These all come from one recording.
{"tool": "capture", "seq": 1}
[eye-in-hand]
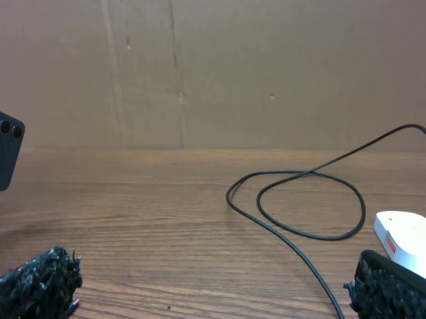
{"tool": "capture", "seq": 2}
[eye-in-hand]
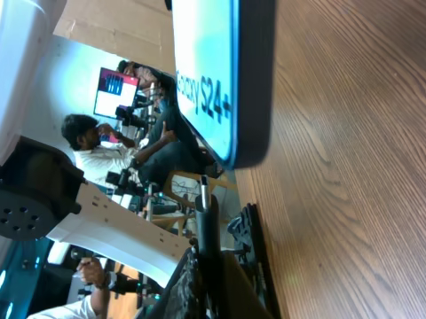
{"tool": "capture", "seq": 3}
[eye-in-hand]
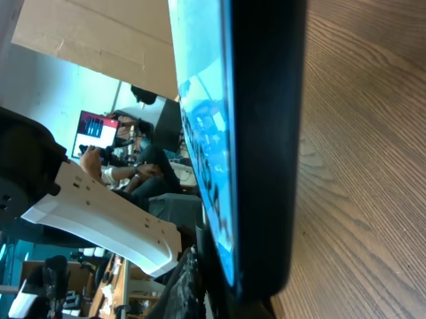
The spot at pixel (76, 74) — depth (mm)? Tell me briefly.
Maybe 3243 mm.

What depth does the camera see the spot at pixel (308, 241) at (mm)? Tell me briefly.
Maybe 389 mm.

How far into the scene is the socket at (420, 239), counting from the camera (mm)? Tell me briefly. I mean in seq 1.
274 mm.

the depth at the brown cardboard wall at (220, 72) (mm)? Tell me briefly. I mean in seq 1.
I'd estimate 569 mm.

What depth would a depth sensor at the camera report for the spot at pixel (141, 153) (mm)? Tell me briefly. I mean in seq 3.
It's about 2147 mm away.

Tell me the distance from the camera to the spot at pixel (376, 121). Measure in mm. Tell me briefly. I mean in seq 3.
Estimated at 334 mm.

